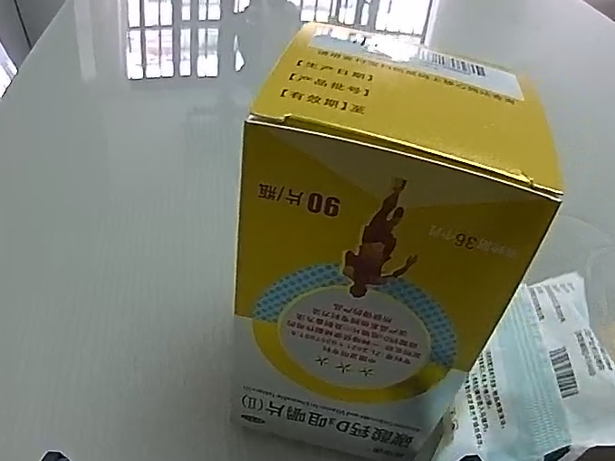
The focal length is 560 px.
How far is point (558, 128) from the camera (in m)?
0.38
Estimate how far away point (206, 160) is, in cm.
29.7
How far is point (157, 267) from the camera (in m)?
0.24
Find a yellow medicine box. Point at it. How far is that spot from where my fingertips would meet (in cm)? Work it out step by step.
Where the fingertips would meet: at (260, 457), depth ~ 13.1 cm
Yellow medicine box: at (400, 171), depth ~ 9.9 cm
Forward = object depth - fingertip depth = 9.9 - 13.1 = -3.2 cm
Right of the fingertips ~ 2.6 cm
Down from the fingertips ~ -6.1 cm
Total distance = sqrt(forward**2 + right**2 + down**2) = sqrt((-3.2)**2 + 2.6**2 + (-6.1)**2) = 7.4 cm
